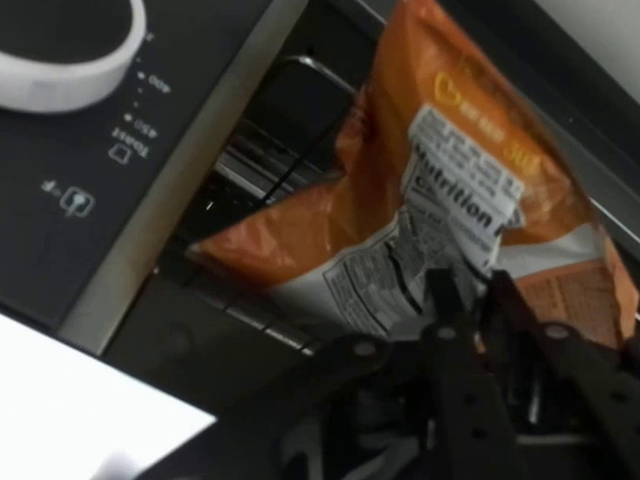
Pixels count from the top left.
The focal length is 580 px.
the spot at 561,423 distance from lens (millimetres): 103
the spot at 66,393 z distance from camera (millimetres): 123
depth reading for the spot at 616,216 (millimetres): 257
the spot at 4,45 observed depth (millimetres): 104
